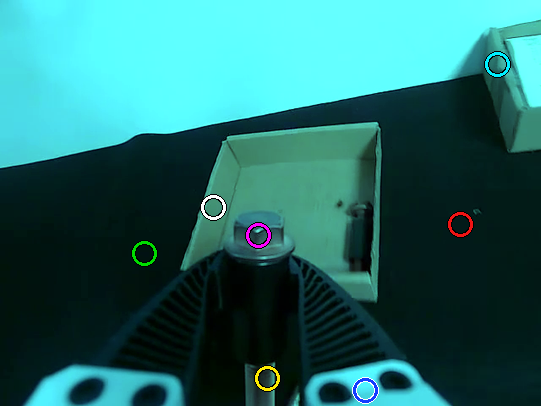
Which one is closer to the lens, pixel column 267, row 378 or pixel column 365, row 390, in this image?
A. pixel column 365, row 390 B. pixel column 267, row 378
A
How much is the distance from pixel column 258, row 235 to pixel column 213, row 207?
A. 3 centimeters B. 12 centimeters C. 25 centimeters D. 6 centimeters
C
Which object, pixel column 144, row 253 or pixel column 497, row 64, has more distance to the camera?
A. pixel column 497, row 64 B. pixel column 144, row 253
B
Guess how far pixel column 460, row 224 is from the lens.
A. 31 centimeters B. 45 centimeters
A
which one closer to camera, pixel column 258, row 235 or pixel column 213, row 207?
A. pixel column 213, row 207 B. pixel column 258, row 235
B
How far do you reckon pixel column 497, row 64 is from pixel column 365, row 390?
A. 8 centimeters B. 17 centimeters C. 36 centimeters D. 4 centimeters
C
